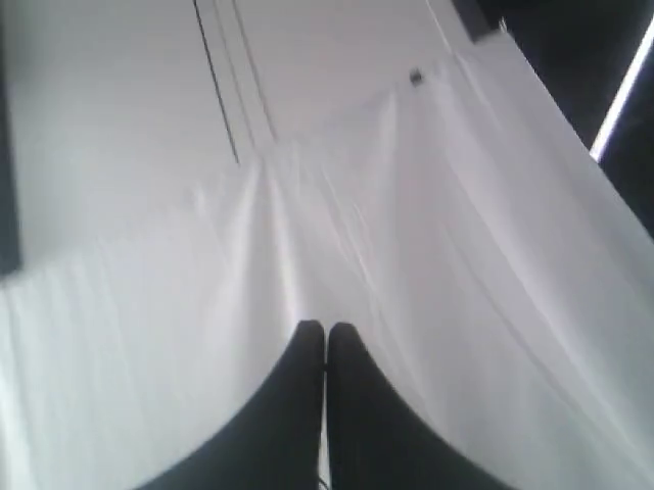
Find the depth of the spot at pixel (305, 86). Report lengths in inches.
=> around 18.6 in
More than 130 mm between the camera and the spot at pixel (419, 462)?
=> nope
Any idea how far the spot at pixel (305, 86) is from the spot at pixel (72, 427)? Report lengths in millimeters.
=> around 350 mm
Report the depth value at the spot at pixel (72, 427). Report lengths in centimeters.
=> around 40.3 cm
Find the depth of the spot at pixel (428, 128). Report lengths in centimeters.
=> around 39.9 cm
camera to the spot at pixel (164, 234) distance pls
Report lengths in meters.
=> around 0.447 m
